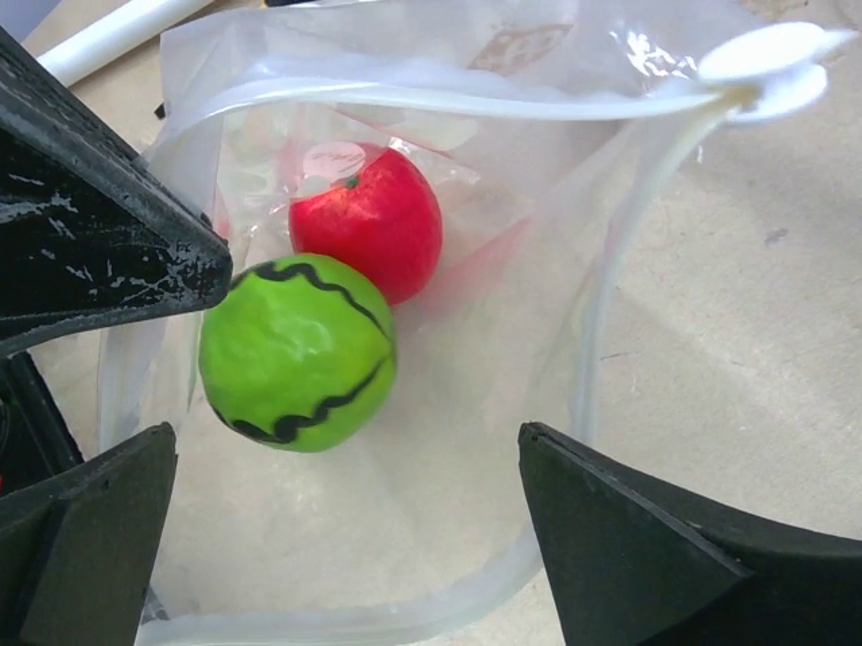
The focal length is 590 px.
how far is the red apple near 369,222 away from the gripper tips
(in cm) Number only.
11.6
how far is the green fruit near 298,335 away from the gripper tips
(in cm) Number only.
5.5
